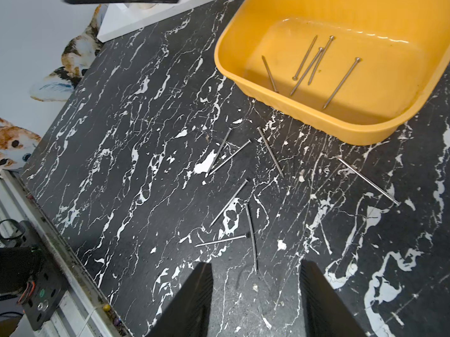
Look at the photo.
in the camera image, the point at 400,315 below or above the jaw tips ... below
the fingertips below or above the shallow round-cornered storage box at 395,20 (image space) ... below
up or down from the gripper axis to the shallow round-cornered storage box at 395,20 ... up
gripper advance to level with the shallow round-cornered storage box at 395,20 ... 22.2 cm
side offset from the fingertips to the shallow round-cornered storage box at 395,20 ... 16.0 cm right
